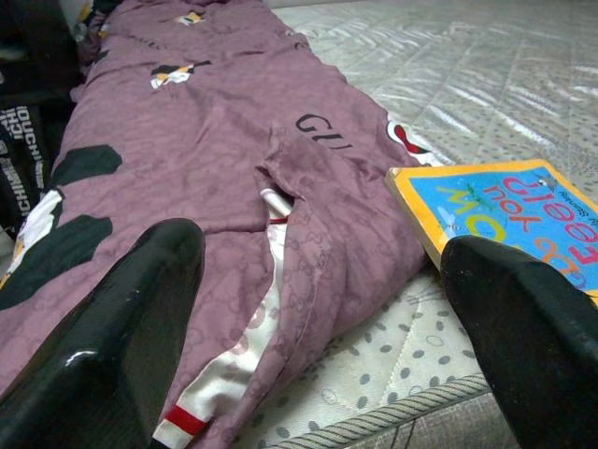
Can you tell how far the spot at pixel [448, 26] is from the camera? 1.008m.
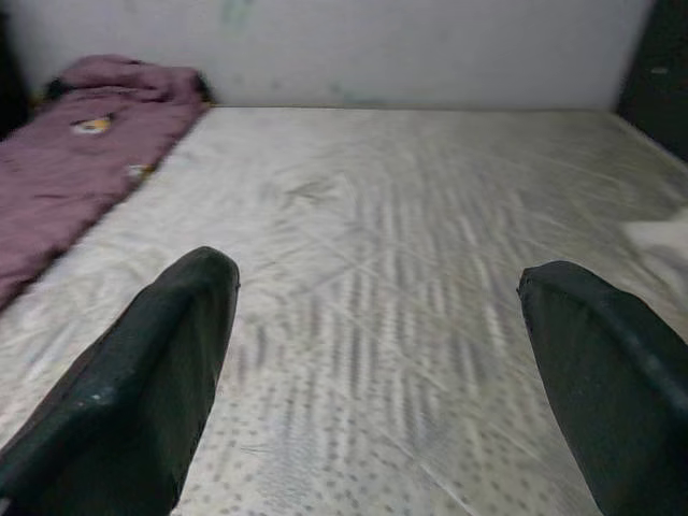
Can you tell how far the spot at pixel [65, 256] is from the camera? 0.773m.
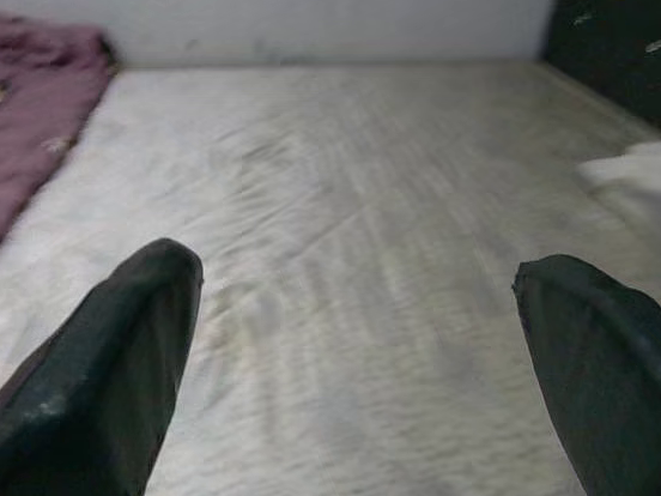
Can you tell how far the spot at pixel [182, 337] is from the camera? 0.091m.
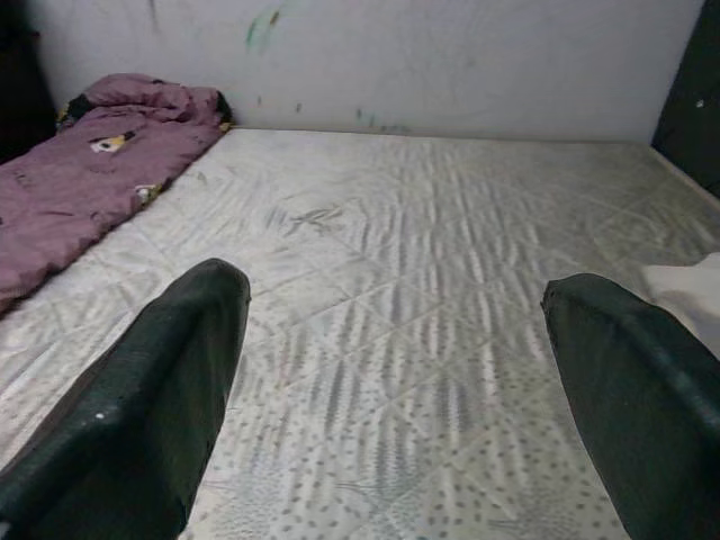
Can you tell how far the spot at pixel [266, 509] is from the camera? 0.461m.
